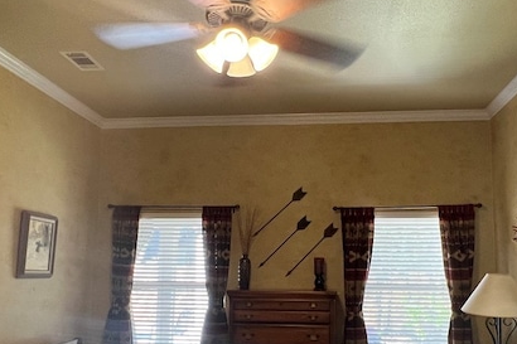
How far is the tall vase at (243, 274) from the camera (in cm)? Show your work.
Opposite edges: (244, 254), (244, 290)
Physical span ~ 33.7 cm
Span in pixels = 290 - 254 = 36 px
Focal length ~ 440 px
Distance = focal length * physical span / span in pixels = 440 * 33.7 / 36 = 411.9 cm
